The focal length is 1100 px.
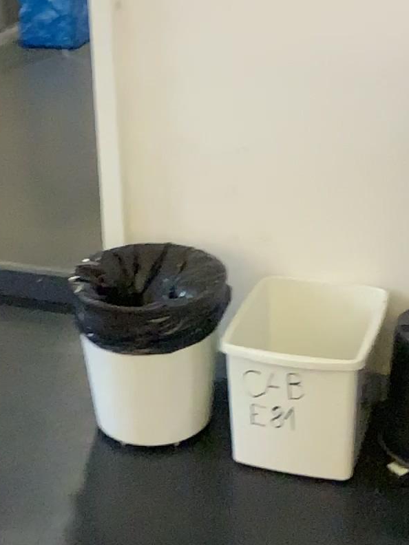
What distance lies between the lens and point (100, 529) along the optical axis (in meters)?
2.37

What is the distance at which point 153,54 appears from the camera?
8.61ft

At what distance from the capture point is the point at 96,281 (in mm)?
2670

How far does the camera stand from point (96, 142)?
2795 millimetres

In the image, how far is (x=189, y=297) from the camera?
258 centimetres

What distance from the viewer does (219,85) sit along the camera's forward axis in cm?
260

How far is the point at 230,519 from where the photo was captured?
2.40 meters

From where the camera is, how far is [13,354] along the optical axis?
308 cm
